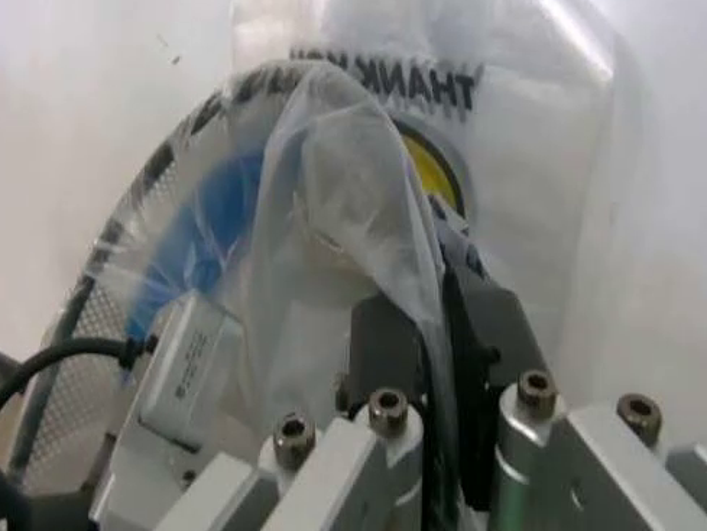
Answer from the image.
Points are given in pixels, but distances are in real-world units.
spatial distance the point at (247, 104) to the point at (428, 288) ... 9.9 centimeters
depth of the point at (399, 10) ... 34.1 centimeters
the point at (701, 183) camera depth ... 32.0 centimeters
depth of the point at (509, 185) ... 35.1 centimeters
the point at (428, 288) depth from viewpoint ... 10.5 centimeters
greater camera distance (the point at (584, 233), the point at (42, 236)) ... the point at (42, 236)
